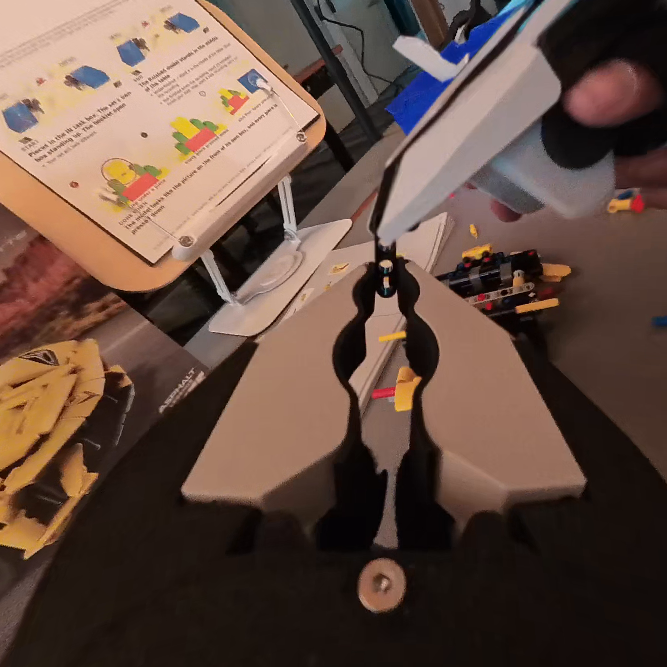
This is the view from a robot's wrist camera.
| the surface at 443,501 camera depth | 7.7 centimetres. |
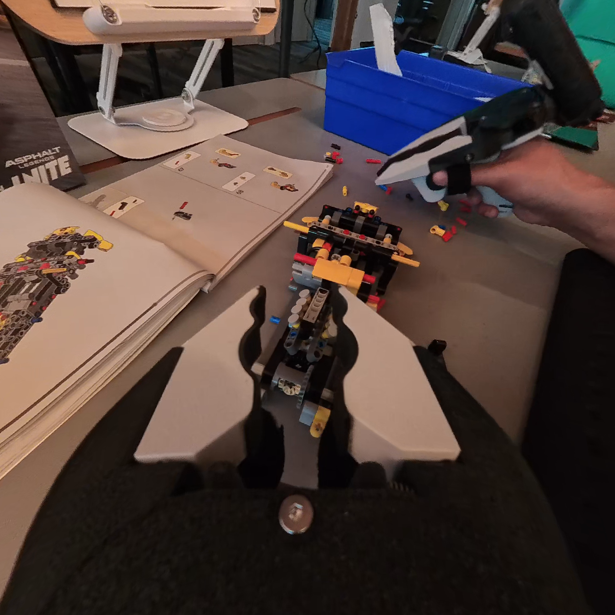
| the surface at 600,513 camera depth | 15.4 centimetres. |
